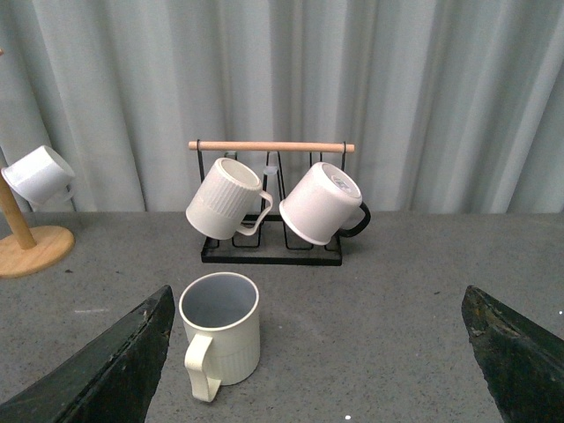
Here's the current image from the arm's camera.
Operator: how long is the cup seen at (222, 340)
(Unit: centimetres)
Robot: 11.9
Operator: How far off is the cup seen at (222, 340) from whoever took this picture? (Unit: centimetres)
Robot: 33.5
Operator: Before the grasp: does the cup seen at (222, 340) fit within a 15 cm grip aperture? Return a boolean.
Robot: True
